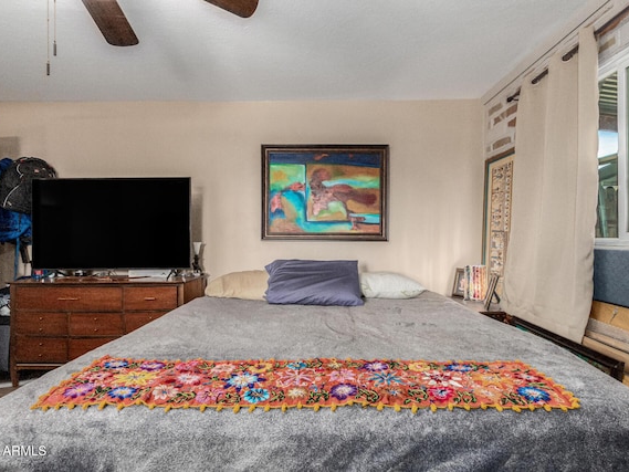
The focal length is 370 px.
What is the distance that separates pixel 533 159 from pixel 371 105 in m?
1.47

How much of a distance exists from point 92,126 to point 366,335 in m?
3.13

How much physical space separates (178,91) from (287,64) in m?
1.07

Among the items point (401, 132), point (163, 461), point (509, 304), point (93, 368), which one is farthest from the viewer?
point (401, 132)

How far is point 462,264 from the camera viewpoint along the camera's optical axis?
327cm

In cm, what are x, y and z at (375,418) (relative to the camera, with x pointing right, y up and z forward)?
(17, -51, 102)

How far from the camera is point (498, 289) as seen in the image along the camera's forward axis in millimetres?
2818

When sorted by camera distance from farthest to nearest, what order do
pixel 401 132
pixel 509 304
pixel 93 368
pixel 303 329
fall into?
pixel 401 132, pixel 509 304, pixel 303 329, pixel 93 368

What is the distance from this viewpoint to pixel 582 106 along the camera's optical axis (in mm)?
1781

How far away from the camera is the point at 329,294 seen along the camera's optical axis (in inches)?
101

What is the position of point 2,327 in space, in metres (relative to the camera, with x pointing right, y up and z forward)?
(-2.49, -0.73, 3.01)

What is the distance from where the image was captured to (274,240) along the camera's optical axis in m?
3.31

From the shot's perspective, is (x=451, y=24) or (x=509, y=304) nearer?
(x=451, y=24)

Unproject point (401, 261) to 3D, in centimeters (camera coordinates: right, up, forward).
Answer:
(78, -23, 328)

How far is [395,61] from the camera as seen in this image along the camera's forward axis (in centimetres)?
257

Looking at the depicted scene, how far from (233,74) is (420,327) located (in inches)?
87.6

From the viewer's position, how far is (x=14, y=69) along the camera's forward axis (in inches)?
108

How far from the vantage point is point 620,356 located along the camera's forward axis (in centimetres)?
165

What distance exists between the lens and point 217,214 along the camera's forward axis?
11.0 ft

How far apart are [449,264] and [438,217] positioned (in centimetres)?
44

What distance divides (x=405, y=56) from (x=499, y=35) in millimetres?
577

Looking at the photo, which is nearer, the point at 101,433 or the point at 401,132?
the point at 101,433

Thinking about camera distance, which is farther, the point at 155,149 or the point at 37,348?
the point at 155,149
